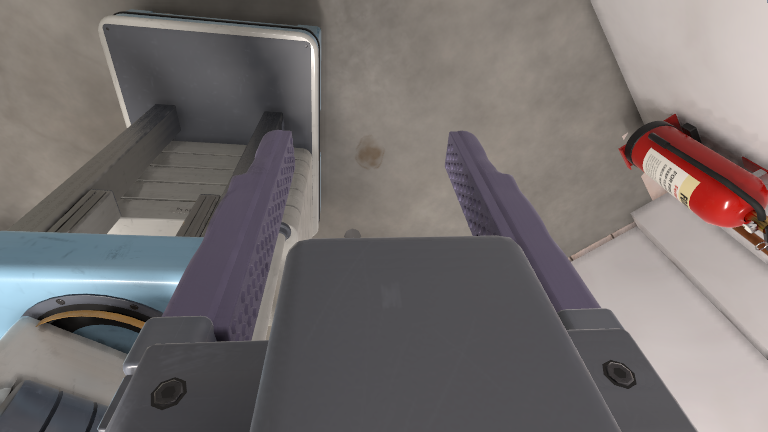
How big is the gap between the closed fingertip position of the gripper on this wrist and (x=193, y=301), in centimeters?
10.2

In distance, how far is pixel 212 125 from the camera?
115.0cm

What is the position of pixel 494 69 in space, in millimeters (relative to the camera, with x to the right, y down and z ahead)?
(377, -499, 1326)

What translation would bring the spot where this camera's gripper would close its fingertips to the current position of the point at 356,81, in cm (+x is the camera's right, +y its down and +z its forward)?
(-8.8, -42.8, 115.4)

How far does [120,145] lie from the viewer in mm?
887

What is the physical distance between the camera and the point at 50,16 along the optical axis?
1.152 meters

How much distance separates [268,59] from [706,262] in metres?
1.636

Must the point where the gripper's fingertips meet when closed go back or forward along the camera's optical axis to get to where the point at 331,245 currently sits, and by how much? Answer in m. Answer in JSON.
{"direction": "back", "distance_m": 0.117}

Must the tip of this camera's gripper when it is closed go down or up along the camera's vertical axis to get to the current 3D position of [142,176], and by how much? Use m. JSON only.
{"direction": "up", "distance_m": 0.072}

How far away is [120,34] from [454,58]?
3.148ft

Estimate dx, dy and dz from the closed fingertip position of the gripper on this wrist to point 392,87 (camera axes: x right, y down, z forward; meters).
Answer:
(0.035, -0.414, 1.174)

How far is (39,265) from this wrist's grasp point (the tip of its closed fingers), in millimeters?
258

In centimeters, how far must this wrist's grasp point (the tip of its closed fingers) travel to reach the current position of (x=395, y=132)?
130.2

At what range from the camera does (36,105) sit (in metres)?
1.298

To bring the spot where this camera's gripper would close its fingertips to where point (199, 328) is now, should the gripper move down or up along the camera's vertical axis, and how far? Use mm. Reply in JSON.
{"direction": "down", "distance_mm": 50}

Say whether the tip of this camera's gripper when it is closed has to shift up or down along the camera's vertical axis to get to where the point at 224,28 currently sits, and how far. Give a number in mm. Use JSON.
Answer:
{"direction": "up", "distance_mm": 456}

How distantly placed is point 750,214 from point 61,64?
196.1 cm

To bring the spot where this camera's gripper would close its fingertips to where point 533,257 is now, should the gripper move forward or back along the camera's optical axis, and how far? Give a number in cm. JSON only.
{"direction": "back", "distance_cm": 6.9}

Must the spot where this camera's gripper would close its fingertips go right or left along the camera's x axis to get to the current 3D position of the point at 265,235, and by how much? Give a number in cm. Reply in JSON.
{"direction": "left", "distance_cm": 2.8}

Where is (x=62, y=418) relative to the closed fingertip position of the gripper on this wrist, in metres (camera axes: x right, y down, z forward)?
(-0.179, 0.145, 0.057)
